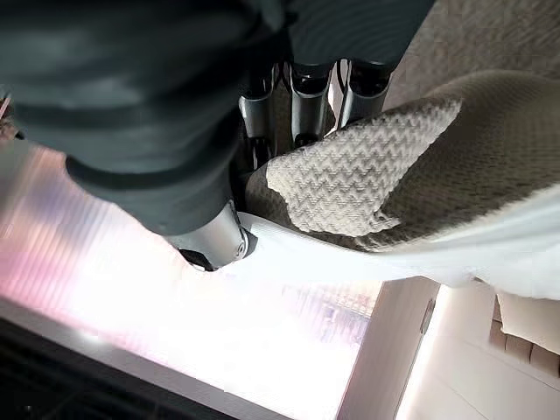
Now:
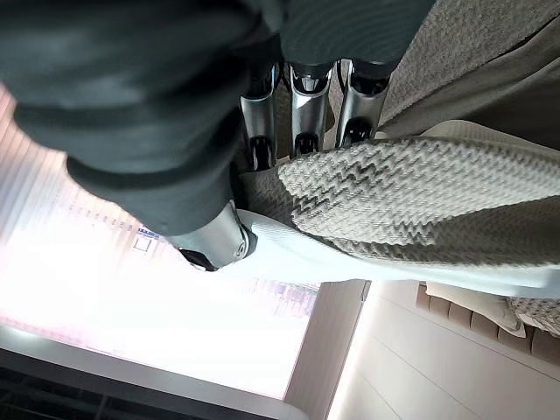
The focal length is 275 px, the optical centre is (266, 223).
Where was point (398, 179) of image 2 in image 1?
moved
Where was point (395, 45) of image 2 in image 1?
on the gripper
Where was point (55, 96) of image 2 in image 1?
on the gripper
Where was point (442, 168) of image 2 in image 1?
moved
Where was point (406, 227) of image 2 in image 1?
moved
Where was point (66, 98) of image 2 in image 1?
on the gripper
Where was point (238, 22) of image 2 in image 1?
on the gripper
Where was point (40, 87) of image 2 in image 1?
on the gripper
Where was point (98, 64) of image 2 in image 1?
on the gripper
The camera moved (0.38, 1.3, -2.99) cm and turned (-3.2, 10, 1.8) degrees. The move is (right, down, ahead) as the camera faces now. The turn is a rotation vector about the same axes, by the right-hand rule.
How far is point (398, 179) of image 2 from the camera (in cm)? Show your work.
Same point in image 1: it moved, so can't triangulate
Estimated depth ≈ 8.7 cm
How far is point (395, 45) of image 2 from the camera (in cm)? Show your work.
Same point in image 1: it moves with the camera, so can't triangulate
Estimated depth ≈ 7.4 cm
